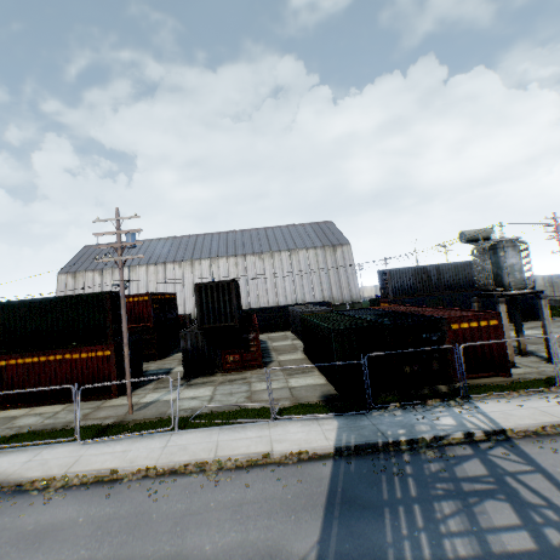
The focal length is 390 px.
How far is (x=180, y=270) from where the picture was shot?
61320 millimetres

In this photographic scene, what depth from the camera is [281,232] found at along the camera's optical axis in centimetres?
7093

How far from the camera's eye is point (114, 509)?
10284 millimetres

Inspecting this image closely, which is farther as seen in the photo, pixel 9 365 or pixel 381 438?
pixel 9 365

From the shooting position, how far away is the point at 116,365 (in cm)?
2174

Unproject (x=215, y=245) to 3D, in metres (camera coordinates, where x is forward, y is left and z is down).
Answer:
(67.11, 11.66, -6.12)

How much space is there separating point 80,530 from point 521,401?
1517 centimetres

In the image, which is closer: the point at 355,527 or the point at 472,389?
the point at 355,527

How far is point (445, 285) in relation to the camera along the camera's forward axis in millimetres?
38930

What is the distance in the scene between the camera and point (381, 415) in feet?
50.4

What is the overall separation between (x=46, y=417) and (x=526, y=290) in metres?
24.9

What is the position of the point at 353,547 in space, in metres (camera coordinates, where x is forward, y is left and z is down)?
(8.33, -1.41, 5.32)

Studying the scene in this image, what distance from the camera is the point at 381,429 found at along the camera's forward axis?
13.9 m

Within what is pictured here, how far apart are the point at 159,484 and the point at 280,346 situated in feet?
80.7

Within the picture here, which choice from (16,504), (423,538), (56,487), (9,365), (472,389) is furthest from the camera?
(9,365)

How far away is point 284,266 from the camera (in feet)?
205

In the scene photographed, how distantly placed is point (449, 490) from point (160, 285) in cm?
5561

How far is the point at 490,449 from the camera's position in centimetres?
1233

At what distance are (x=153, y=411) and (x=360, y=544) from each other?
41.1 feet

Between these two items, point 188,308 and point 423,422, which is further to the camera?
point 188,308

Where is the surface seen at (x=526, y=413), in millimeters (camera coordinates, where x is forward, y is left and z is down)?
(14374, -8313, 4514)

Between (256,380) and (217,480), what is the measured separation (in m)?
11.5

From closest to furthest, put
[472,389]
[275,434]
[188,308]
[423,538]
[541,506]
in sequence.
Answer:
[423,538] → [541,506] → [275,434] → [472,389] → [188,308]
